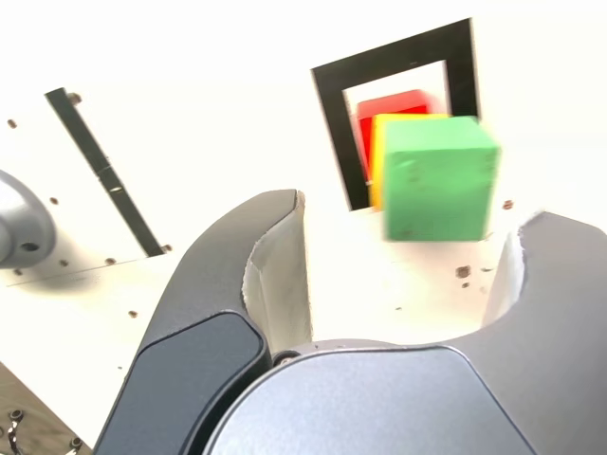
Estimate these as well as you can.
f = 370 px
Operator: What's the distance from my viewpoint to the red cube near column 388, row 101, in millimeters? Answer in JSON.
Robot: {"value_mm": 226}
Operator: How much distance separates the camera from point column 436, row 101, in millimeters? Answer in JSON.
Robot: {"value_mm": 236}
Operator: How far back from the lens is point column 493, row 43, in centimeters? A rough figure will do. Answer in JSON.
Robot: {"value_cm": 21}
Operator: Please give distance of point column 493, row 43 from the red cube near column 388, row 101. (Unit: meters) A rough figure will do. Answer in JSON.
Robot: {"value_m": 0.07}
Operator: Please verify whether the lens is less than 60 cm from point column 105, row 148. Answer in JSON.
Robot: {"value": true}
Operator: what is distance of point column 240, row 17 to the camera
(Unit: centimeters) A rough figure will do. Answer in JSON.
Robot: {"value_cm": 22}
